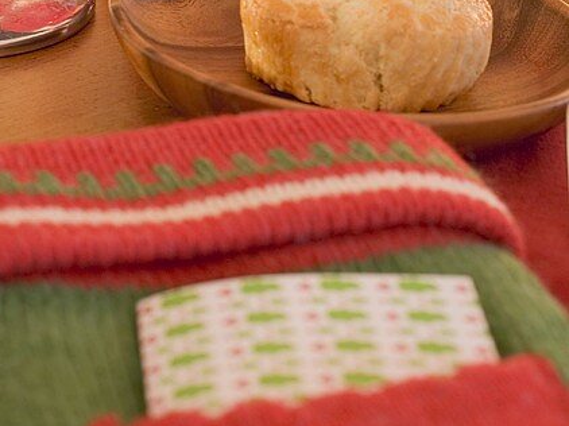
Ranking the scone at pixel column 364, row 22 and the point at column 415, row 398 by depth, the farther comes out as the scone at pixel column 364, row 22.
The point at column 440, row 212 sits 66.6 centimetres from the camera.
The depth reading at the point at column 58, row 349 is 63.0 centimetres.
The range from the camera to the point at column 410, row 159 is 68.1 centimetres.
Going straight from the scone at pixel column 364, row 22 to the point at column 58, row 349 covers 17.6 centimetres.
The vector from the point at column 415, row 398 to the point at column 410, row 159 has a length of 9.5 centimetres.
